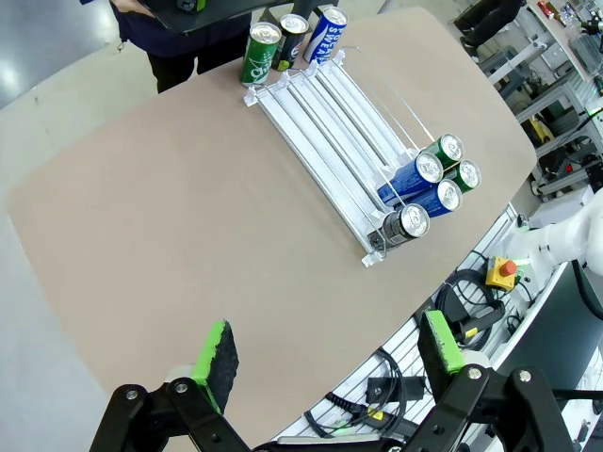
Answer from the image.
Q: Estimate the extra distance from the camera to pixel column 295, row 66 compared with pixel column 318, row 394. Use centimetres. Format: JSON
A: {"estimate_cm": 10.3}
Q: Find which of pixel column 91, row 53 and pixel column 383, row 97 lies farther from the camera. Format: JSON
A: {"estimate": "pixel column 91, row 53"}
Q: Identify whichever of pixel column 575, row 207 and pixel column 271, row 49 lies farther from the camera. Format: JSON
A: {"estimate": "pixel column 575, row 207"}
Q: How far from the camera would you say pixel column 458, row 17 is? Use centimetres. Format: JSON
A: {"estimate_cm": 221.4}
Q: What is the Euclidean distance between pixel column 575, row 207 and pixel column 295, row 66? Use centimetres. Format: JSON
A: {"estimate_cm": 202.6}
